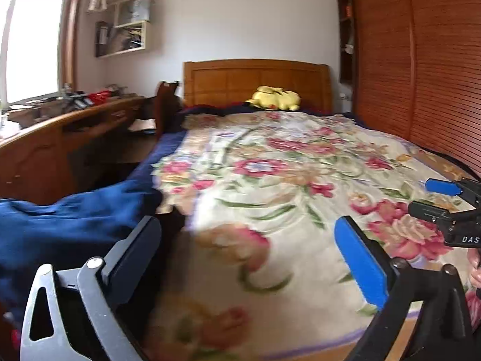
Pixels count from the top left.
The z-distance from the camera to the wooden headboard is 1.84m.
The vector from the wooden headboard at column 255, row 81 to the floral blanket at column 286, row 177 has a length of 1.38m.
The overall length of the yellow plush toy works out to 0.41m.
Seen from the camera, the yellow plush toy lies at a depth of 1.69m.
